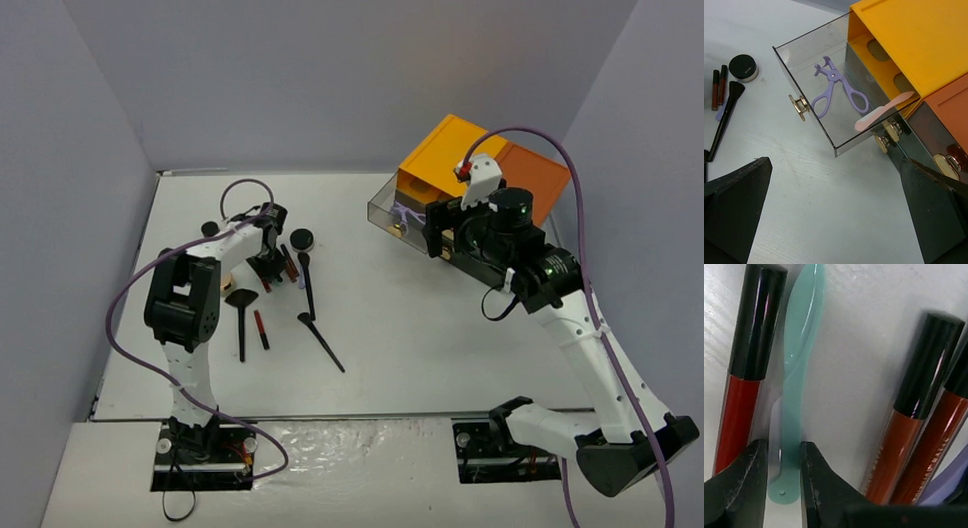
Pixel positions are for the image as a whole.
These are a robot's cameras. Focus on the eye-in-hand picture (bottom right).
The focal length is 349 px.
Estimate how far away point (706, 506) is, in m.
0.077
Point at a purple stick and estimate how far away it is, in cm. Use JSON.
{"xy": [954, 472], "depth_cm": 15.6}
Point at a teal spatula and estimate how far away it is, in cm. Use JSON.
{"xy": [798, 340], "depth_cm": 12.4}
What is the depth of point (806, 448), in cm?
13.1
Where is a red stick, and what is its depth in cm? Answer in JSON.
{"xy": [746, 367], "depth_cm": 11.9}
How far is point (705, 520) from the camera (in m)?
0.065
